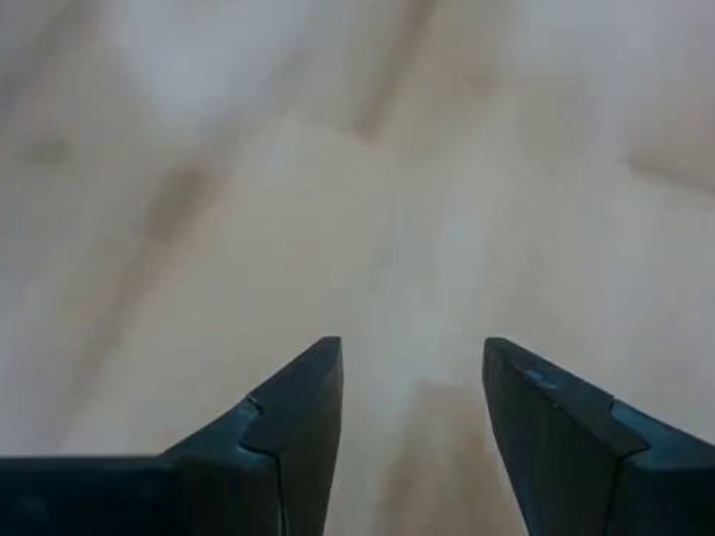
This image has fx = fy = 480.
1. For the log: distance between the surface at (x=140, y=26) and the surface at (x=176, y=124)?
73 millimeters
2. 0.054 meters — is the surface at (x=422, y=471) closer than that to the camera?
no
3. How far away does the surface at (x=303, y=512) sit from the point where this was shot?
69 millimeters
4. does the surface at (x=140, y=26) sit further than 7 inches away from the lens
yes
